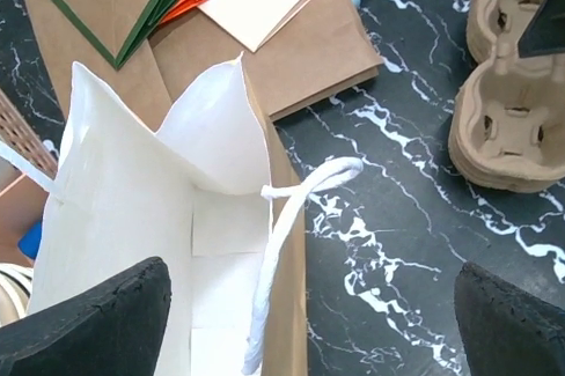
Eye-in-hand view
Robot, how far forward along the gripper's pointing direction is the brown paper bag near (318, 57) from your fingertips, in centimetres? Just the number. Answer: 33.0
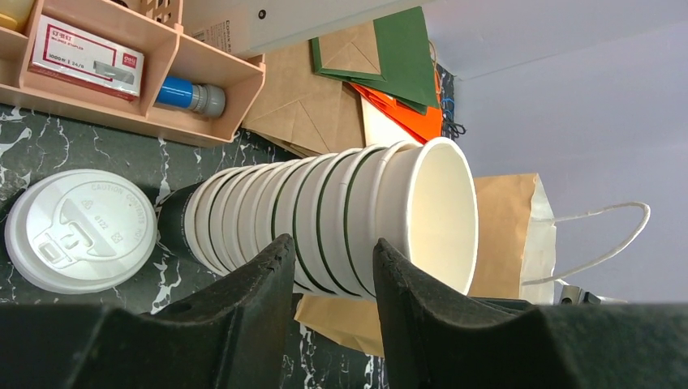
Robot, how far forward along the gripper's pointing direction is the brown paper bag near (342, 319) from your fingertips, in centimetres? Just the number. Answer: 8.0
